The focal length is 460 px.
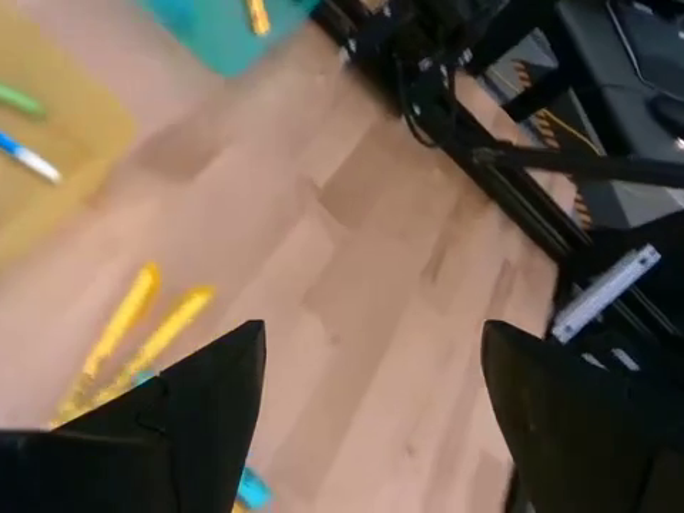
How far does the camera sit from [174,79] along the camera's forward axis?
413mm

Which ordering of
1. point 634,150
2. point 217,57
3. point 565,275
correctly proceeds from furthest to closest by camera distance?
point 634,150 > point 565,275 > point 217,57

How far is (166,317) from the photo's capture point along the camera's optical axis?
0.336 metres

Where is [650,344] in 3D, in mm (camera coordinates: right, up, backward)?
(440, -126, -677)

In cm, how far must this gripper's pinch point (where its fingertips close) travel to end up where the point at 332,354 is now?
30.2

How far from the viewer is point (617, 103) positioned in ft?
2.635

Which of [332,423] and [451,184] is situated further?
[451,184]

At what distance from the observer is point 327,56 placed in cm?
54.0

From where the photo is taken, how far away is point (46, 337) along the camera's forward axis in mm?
289

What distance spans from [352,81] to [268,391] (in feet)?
1.221

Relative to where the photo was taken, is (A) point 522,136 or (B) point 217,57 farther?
(A) point 522,136

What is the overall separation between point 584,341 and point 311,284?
1.583 ft

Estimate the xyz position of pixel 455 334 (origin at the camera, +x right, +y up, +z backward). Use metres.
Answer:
(0.119, -0.082, -0.495)

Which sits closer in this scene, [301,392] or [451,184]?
[301,392]

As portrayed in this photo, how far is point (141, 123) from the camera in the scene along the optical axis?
38.0 cm

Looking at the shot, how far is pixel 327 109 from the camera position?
50.8 cm

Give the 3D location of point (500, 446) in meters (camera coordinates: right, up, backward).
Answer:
(0.161, -0.194, -0.475)

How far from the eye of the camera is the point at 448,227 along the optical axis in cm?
55.0

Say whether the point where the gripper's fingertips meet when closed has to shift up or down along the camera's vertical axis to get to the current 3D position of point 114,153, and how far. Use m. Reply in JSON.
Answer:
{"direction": "up", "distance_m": 0.102}

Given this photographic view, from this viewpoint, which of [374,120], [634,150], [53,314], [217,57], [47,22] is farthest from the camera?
[634,150]

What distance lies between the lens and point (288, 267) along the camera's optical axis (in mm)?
411

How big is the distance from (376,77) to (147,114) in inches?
11.64

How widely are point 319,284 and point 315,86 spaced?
0.231 m

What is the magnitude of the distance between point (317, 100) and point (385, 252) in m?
0.184

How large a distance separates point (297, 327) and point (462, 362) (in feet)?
0.635

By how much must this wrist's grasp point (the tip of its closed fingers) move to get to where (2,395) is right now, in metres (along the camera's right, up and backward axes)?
(-0.211, -0.064, -0.156)

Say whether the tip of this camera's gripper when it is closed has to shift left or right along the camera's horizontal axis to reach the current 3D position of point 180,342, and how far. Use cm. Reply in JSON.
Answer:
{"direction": "left", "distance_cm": 12.5}
